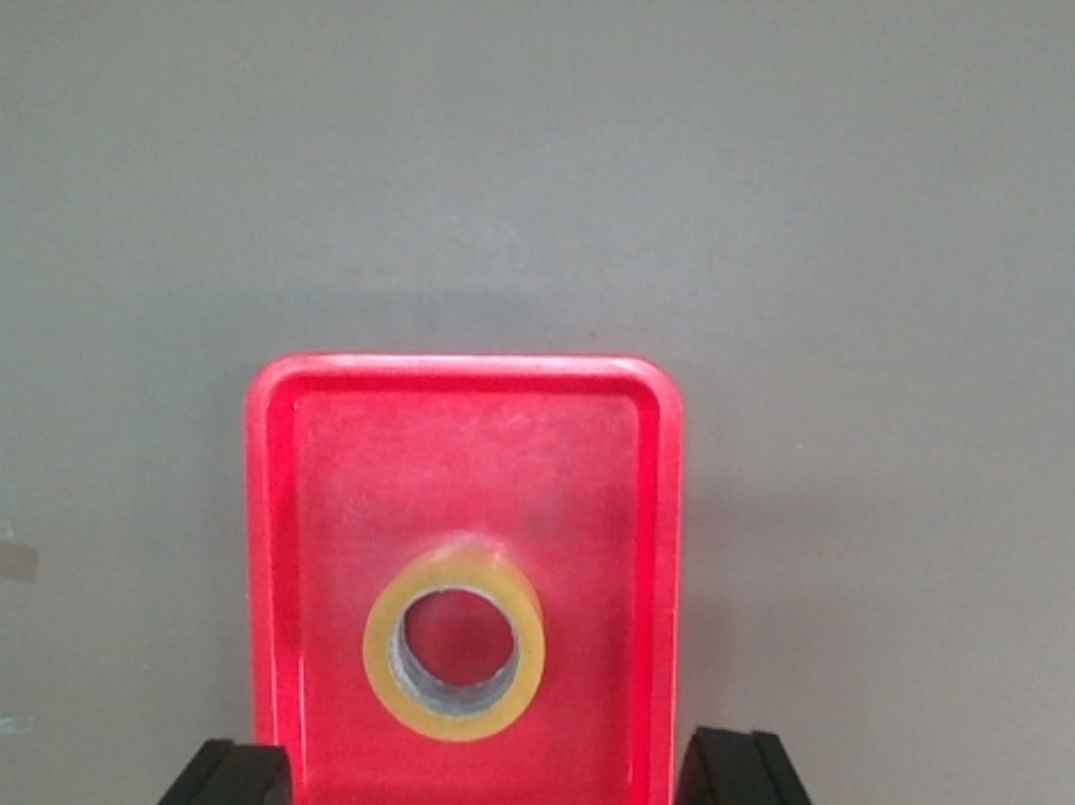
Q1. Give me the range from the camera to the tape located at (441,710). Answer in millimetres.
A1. 542

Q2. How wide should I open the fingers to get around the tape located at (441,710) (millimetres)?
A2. 109

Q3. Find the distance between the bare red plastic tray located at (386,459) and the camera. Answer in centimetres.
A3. 56.5

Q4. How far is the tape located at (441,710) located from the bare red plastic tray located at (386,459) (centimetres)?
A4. 16.1

